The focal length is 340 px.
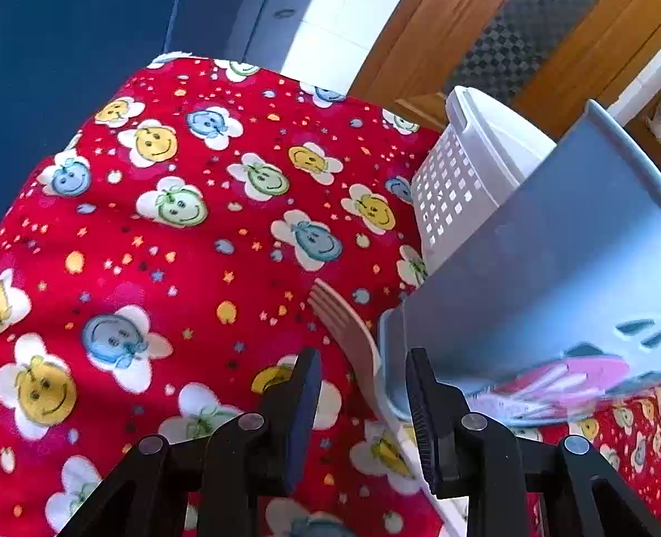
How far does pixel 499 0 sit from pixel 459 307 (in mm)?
1249

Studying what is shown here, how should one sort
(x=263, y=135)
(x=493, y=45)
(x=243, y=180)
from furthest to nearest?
(x=493, y=45) > (x=263, y=135) > (x=243, y=180)

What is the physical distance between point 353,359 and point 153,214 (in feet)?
0.394

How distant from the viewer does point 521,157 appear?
23.4 cm

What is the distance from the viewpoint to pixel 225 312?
142mm

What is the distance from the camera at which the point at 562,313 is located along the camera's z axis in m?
0.075

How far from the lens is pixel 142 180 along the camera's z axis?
0.162 m

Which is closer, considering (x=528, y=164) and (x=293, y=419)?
(x=293, y=419)

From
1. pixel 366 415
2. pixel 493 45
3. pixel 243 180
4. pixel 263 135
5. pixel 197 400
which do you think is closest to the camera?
pixel 197 400

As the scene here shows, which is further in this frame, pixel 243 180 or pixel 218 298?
pixel 243 180

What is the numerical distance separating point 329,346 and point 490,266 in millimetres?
82

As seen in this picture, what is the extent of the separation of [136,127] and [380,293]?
0.183m

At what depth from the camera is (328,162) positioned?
0.228 meters

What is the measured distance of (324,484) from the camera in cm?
10.9

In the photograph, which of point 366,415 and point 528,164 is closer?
point 366,415

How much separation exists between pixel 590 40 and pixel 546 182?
1324 mm

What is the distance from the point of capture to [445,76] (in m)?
1.072

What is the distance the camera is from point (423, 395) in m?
0.090

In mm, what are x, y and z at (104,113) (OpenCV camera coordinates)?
(-158, -104, 178)

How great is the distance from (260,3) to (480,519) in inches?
39.26

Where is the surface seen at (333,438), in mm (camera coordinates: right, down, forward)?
(0, 68, 125)

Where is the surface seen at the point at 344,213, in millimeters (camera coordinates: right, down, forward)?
(8, -33, 205)

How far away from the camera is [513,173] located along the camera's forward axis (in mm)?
136
